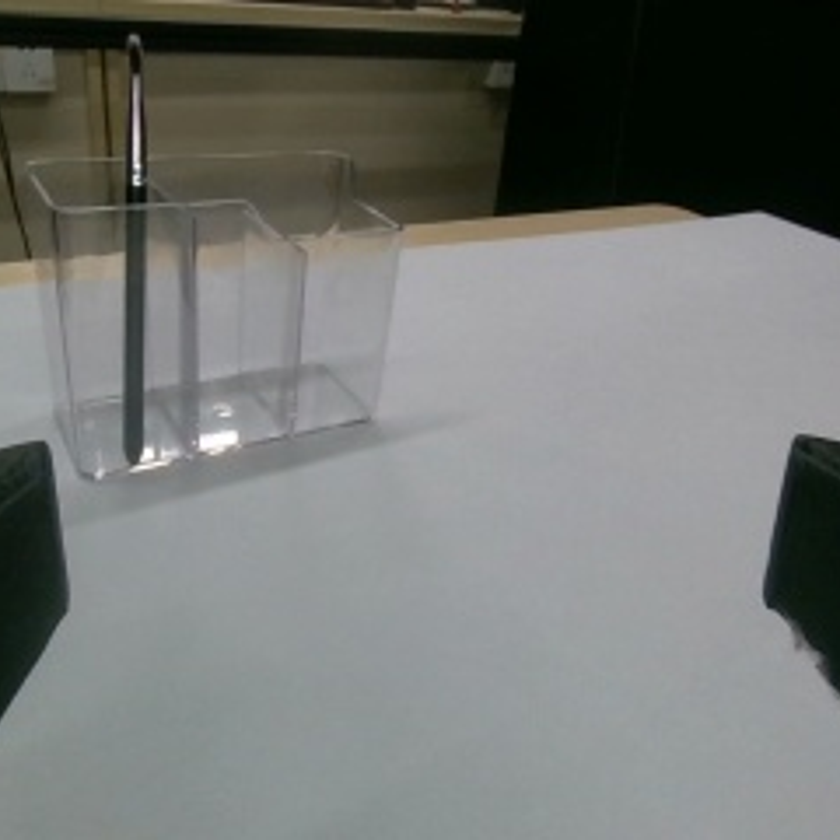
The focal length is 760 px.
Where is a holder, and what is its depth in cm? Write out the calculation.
Location: (271, 250)
Edge pixels: (48, 322), (393, 284)
Size in pixels = sqrt((393 - 48)^2 + (322 - 284)^2) = 347 px
Actual size ≈ 12.7 cm
Depth = focal length * actual size / size in pixels = 760 * 12.7 / 347 = 27.8 cm
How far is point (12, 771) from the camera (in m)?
0.182
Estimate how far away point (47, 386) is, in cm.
33.3
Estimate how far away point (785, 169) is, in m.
1.168
